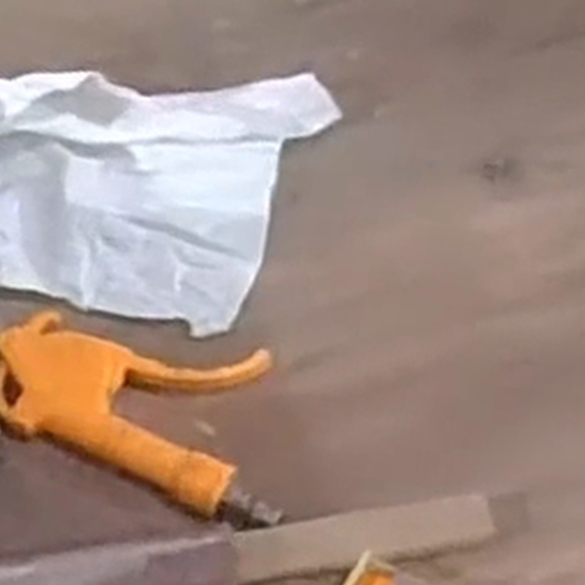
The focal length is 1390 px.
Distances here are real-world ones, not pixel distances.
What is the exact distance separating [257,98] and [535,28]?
161 millimetres

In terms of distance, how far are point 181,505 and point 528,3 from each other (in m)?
0.35

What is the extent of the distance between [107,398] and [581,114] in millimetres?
299

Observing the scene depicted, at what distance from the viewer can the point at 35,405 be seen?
0.62 metres

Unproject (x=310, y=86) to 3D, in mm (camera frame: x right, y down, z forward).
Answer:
(9, -106, 719)

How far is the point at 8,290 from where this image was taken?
0.67 metres

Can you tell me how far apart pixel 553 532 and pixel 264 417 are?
0.14 m

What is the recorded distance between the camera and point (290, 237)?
0.70 m

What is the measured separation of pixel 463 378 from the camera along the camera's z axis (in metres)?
0.66

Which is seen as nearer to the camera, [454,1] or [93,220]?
[93,220]

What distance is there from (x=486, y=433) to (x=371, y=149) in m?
0.17

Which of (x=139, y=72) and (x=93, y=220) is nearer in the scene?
(x=93, y=220)

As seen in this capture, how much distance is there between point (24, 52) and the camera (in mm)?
788

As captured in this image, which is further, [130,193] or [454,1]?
[454,1]

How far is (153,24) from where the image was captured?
787 millimetres

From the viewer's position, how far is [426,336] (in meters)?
0.67

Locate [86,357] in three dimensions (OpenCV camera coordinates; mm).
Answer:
(-96, 30, 639)

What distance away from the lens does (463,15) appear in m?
0.77

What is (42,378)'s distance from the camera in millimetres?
631

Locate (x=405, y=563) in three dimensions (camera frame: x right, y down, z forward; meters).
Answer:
(0.048, 0.114, 0.587)

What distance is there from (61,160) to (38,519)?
194 millimetres
